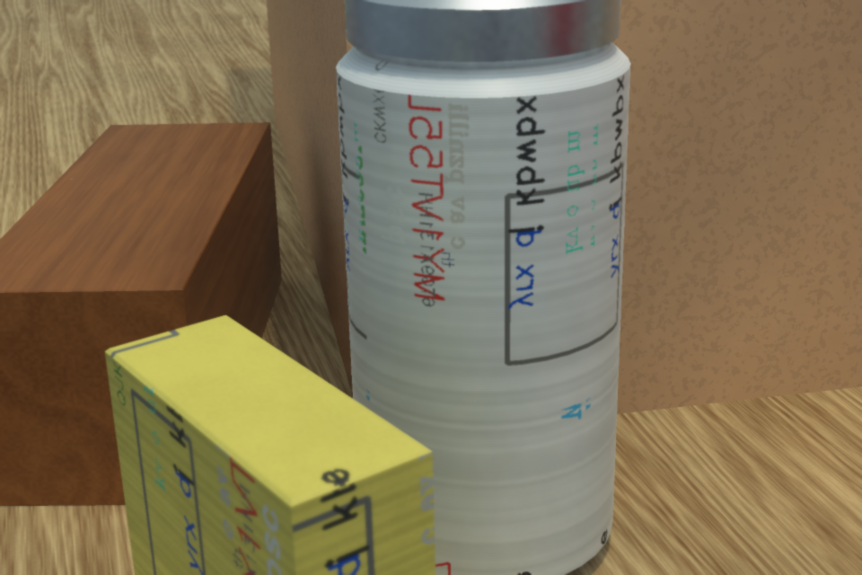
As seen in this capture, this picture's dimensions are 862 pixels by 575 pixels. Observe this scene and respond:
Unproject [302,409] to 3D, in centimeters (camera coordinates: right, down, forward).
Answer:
(-2.4, 2.2, 23.1)

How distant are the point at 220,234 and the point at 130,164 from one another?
0.243 ft

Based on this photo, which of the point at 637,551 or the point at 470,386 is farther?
the point at 637,551

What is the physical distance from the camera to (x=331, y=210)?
436 mm

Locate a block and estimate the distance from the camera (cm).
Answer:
(121,280), 34.2 cm

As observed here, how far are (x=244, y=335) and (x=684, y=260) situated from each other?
17.5 cm

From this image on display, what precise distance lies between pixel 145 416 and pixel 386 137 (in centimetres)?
8.0

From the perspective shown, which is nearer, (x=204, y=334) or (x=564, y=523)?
(x=204, y=334)

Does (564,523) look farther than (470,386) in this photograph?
Yes

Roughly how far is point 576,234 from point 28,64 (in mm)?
740

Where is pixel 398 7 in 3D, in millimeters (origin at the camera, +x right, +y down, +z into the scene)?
(-7, -59, 265)

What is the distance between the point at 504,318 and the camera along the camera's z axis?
0.283 m

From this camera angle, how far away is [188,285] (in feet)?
1.122

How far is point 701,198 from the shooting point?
0.383 meters

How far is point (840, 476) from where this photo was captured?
1.207 feet

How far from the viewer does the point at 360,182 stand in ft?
0.942

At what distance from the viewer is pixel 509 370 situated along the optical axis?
289mm

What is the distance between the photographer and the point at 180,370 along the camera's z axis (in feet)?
0.810
